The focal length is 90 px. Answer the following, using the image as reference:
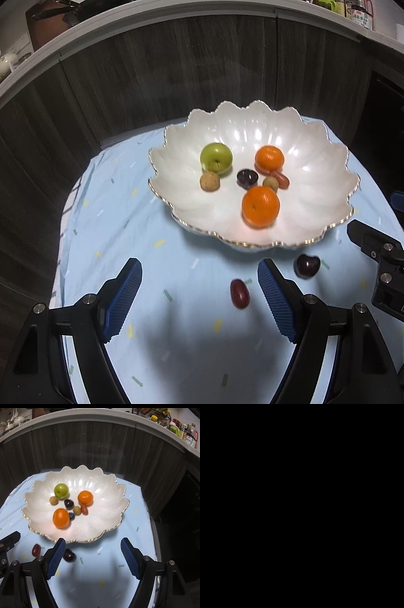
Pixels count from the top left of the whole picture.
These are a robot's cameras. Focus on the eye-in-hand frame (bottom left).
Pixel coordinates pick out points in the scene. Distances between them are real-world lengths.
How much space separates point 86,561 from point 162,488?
677 mm

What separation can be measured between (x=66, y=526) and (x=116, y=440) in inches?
18.56

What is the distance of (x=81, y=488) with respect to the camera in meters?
0.328

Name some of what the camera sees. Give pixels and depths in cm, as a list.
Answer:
- dark plum [69, 503]: 25.4 cm
- white scalloped bowl [107, 506]: 28.0 cm
- dark cherry [69, 555]: 16.9 cm
- red grape [36, 550]: 16.7 cm
- light blue patterned cloth [134, 525]: 25.6 cm
- green apple [61, 490]: 26.4 cm

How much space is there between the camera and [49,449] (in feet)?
1.434

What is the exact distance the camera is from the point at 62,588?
0.430 feet

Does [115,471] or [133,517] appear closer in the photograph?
[133,517]

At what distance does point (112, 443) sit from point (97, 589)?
1.912 feet

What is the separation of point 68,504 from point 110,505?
0.119 metres

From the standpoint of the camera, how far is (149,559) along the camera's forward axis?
0.070m

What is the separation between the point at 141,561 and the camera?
7.0 centimetres

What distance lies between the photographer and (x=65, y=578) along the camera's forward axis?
0.148 meters

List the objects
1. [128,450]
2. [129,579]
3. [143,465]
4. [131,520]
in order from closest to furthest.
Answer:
1. [129,579]
2. [131,520]
3. [128,450]
4. [143,465]

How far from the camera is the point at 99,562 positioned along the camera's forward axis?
18.4 cm

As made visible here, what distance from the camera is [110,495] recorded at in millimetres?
291

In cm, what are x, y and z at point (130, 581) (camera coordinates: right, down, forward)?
(7.0, 15.9, 15.4)

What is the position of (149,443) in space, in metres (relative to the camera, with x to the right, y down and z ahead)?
(0.276, -0.355, 0.376)

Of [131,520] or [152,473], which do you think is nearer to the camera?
[131,520]
